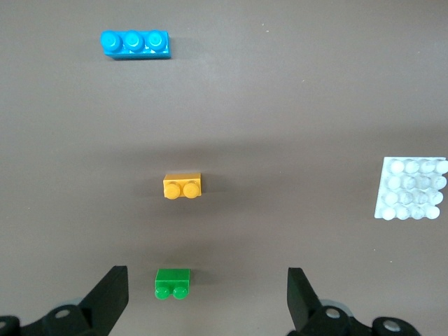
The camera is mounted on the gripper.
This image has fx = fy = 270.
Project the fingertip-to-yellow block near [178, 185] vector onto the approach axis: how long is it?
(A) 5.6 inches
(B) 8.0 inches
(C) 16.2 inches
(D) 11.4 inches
D
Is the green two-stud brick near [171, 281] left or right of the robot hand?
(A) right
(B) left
B
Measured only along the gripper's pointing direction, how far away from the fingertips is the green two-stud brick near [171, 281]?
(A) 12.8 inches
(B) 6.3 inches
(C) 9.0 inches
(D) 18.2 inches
A
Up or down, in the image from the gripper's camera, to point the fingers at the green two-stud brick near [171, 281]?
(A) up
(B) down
B
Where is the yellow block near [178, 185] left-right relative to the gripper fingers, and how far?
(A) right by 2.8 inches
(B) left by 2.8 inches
B
